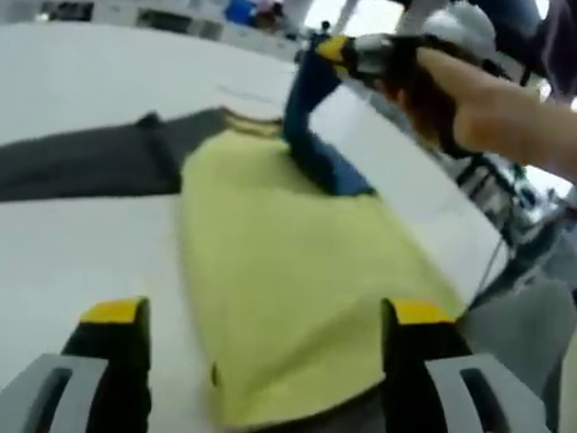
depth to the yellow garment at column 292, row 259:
25.7 cm
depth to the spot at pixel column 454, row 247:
44.4 cm
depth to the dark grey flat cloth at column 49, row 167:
19.4 cm
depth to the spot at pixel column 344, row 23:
524.1 cm
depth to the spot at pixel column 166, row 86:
43.9 cm
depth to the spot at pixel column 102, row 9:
128.8 cm
